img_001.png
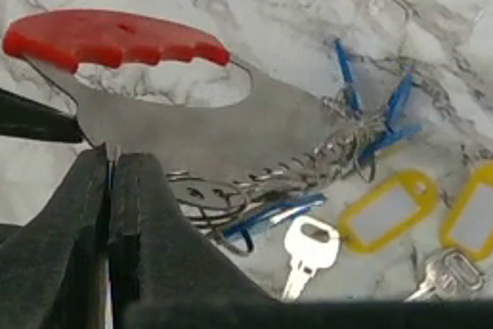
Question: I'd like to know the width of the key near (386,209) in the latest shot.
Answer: 2.3 cm

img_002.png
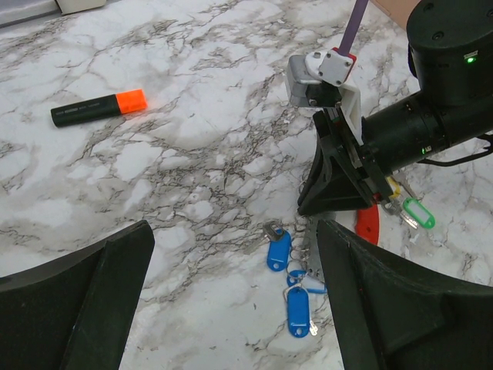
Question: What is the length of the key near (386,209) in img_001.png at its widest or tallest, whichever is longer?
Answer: 4.8 cm

